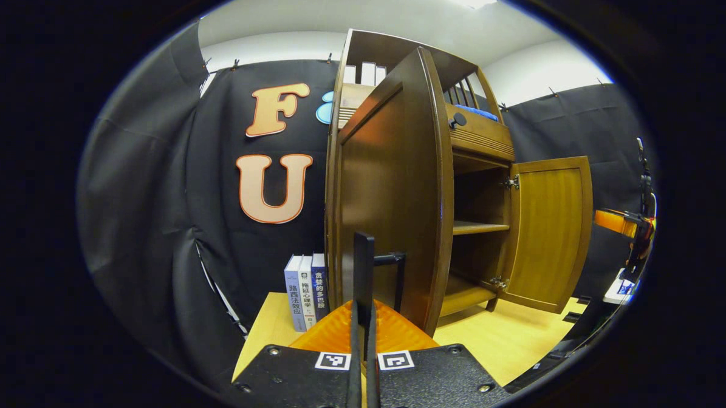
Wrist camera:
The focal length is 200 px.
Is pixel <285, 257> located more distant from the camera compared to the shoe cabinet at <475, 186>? Yes.
